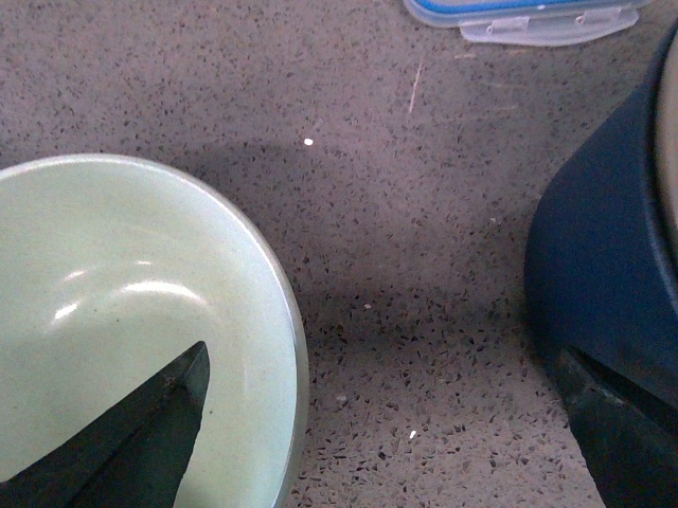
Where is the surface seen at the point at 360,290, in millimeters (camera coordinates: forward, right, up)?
(160, 8, -12)

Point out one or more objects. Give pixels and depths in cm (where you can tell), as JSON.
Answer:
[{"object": "blue lid", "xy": [530, 12]}, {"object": "green bowl", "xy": [118, 319], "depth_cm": 15.5}]

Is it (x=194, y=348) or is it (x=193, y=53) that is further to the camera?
(x=193, y=53)

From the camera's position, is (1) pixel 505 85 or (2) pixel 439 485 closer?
(2) pixel 439 485

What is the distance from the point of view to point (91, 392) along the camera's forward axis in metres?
0.152

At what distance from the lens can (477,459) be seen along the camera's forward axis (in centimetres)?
14.3

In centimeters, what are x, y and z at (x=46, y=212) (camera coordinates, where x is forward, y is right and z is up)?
(12.1, -8.5, 1.4)

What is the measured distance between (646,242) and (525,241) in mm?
80

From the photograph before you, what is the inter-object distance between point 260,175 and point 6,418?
12.9 cm

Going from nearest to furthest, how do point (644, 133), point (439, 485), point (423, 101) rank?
point (644, 133)
point (439, 485)
point (423, 101)

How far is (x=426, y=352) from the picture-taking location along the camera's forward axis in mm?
153

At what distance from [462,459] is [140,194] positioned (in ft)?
0.443

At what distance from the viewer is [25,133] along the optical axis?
0.600 ft

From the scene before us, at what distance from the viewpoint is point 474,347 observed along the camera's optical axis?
15.3 centimetres

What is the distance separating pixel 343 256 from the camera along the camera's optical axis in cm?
16.4

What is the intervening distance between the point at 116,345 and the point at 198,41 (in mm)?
139

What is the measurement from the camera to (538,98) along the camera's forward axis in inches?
7.09

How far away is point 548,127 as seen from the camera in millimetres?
176
